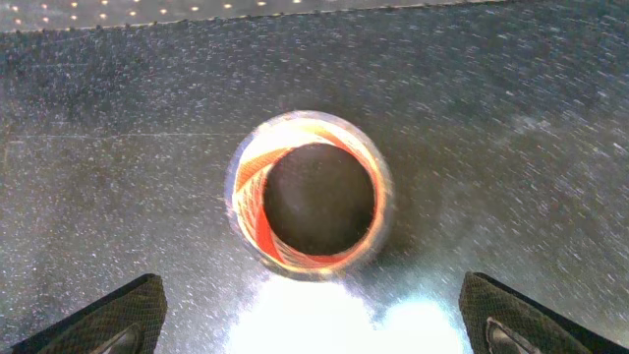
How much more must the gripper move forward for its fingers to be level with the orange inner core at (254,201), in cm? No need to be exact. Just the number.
10
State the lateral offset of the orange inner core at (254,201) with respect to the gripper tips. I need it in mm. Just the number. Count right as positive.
-39
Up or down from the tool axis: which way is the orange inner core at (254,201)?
down
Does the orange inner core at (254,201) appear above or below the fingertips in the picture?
above
